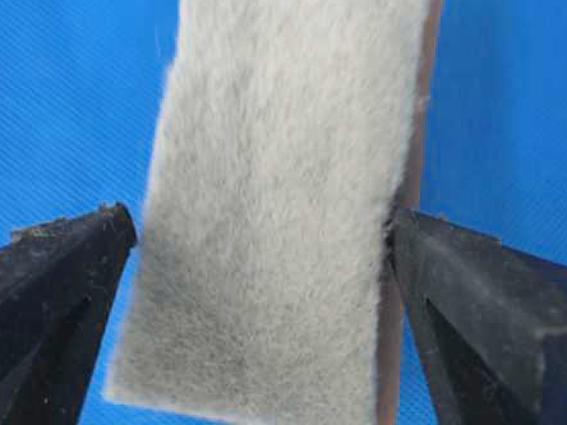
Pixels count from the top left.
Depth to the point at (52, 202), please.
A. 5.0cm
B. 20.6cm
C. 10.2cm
B
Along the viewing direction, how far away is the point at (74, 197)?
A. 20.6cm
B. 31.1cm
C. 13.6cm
A
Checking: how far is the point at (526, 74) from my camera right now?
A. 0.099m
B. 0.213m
B
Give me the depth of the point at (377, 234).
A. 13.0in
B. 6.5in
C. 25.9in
B
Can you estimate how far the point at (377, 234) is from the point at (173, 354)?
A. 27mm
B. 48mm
B
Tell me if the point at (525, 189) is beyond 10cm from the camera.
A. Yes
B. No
A
